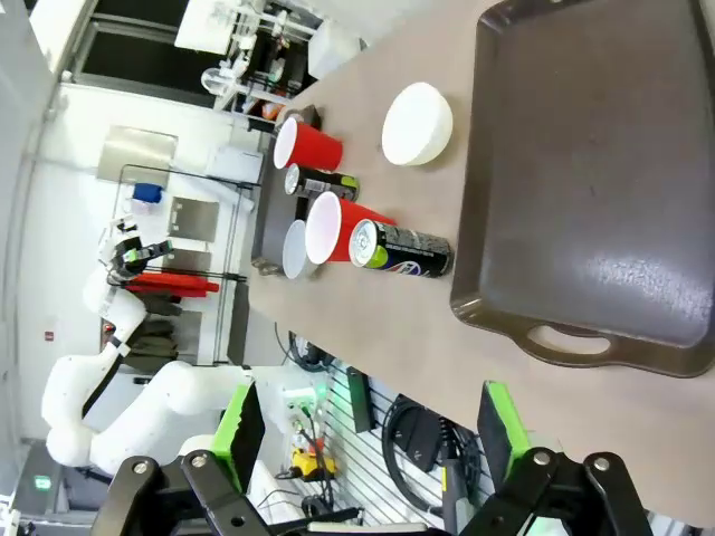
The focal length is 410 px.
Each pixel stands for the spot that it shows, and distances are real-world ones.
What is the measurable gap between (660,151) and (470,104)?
26.8cm

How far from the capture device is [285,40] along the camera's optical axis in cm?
299.8

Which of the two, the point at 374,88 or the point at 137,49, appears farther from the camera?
the point at 137,49

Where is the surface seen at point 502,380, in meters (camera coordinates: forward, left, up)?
(0.397, -0.157, -0.104)

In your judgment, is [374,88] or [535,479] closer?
[535,479]

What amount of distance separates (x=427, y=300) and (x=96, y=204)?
11.851ft

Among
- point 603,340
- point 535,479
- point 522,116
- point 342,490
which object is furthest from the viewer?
point 342,490

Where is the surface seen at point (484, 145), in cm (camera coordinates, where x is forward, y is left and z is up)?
(43.8, -15.4, 15.6)

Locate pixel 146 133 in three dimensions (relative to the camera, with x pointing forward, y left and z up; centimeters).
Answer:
(326.2, 187.7, 135.3)

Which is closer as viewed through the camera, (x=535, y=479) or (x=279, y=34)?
(x=535, y=479)

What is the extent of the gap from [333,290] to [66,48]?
3.903 m

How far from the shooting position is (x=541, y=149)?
0.378m

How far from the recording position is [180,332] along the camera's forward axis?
3461 millimetres

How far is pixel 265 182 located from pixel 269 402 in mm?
592

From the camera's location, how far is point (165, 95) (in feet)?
11.006

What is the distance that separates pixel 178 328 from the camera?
345.4 centimetres

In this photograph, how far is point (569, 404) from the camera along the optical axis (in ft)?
1.062

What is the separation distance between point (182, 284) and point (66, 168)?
1.584 meters

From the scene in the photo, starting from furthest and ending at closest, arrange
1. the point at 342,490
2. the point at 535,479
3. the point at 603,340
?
the point at 342,490 → the point at 603,340 → the point at 535,479

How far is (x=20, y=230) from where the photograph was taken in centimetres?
278.7

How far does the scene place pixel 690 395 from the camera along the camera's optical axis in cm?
22.3

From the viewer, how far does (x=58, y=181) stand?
9.692ft

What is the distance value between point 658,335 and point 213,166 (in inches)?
144.32
